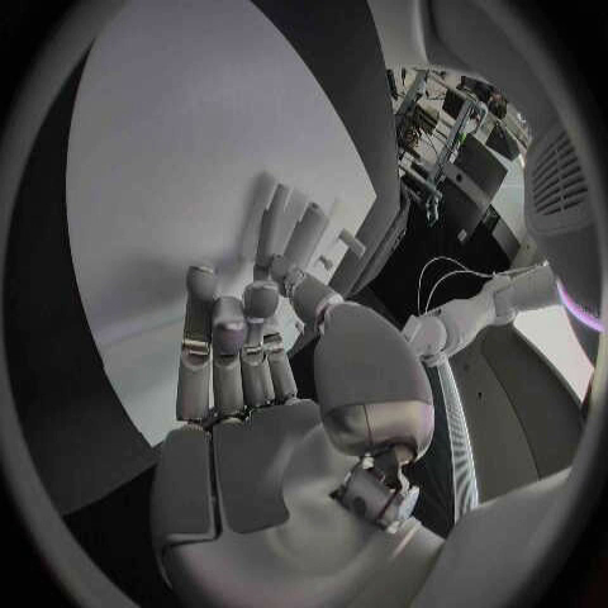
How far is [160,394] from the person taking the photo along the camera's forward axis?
0.485 feet

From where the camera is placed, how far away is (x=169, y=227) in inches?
3.13

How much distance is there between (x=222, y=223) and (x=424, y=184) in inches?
47.36

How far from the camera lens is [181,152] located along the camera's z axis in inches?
2.42

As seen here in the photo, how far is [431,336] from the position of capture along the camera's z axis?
1.093ft

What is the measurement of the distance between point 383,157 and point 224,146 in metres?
0.270

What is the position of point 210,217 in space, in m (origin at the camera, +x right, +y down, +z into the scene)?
(-0.059, -0.046, 0.099)

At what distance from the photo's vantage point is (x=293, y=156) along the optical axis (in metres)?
0.116

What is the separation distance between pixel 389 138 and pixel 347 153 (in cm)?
12.9

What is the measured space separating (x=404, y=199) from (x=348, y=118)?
942 millimetres

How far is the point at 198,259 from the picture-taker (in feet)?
0.361

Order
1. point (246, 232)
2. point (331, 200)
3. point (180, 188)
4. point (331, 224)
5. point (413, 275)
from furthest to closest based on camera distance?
point (413, 275)
point (331, 224)
point (331, 200)
point (246, 232)
point (180, 188)

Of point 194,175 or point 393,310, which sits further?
point 393,310

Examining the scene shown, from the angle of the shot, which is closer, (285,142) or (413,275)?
(285,142)

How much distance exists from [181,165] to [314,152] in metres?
0.108

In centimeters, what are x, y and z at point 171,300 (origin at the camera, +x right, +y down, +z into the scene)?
(-9.7, -0.2, 10.8)

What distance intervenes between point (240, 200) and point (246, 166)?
2.0cm

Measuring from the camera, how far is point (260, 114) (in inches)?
3.05

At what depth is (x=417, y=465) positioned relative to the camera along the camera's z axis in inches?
38.07

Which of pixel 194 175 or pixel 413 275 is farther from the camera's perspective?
pixel 413 275

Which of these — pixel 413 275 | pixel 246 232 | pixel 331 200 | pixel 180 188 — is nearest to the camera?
pixel 180 188

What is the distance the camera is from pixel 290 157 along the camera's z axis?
115 millimetres

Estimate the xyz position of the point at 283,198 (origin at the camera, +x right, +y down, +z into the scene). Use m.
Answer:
(-0.012, -0.062, 0.116)
